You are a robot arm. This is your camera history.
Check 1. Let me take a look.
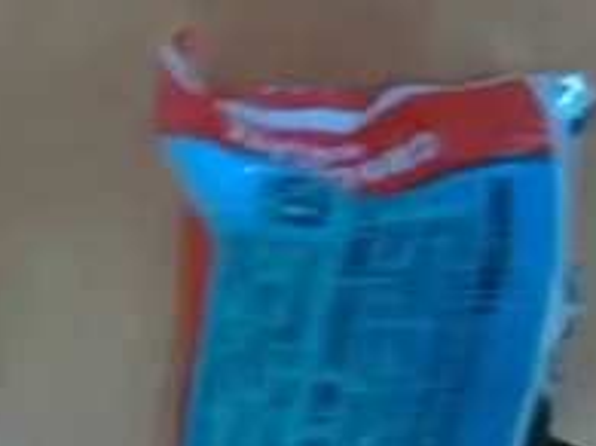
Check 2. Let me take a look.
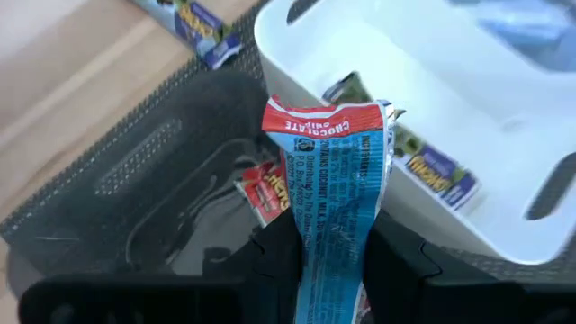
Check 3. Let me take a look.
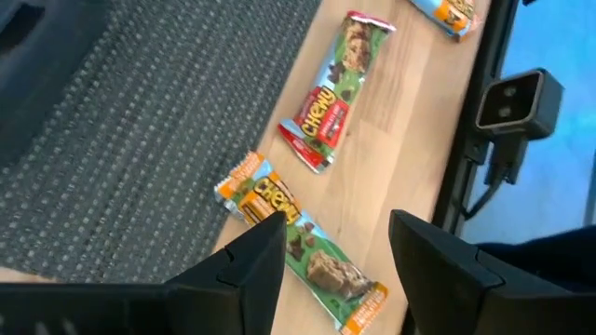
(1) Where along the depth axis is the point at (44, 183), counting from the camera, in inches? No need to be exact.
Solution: 6 inches
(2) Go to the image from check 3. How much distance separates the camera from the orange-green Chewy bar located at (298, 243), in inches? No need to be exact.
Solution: 7 inches
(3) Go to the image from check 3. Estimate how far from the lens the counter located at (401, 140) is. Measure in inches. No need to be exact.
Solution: 9 inches
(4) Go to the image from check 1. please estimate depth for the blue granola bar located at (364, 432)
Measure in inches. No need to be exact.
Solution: 4 inches
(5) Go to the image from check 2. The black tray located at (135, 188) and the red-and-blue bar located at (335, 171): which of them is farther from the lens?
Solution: The black tray
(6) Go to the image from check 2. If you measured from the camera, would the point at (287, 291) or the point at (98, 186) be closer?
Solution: The point at (287, 291)
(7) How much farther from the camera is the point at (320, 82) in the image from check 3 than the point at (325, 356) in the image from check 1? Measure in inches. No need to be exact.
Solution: 4 inches
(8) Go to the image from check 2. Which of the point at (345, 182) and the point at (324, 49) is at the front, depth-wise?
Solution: The point at (345, 182)
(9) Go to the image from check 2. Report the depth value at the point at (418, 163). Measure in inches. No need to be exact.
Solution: 8 inches
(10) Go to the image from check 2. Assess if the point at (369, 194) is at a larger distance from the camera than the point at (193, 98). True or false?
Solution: False
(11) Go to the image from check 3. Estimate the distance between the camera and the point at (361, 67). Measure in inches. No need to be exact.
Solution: 8 inches
